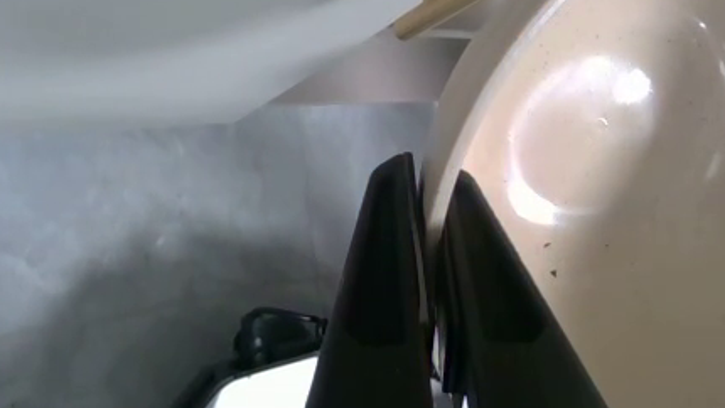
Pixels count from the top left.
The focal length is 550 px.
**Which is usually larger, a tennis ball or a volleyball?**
A volleyball.

**Which one is closer up, the point at x=670, y=181 or point x=166, y=169?**
The point at x=670, y=181.

**Quick check: how far is the point at x=670, y=181 from point x=317, y=245? Use inches.**
26.9 inches.

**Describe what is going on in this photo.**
A dark two-fingered gripper is closed around the rim of a shiny, curved dish. A grey surface lies below, and a smooth white object is at the upper left with the end of a tan rod near the top.

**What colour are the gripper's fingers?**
The gripper's fingers are black.

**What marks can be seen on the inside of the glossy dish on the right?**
It has a few small dark specks scattered on it.

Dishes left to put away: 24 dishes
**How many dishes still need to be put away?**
There are 24 dishes left to put away.

**camera distance: point x=172, y=27 less than point x=245, y=157? (yes/no)**
Yes.

**For this image, is the camera closer to point x=7, y=159 or not, when compared with point x=329, y=115? (yes/no)**
Yes.

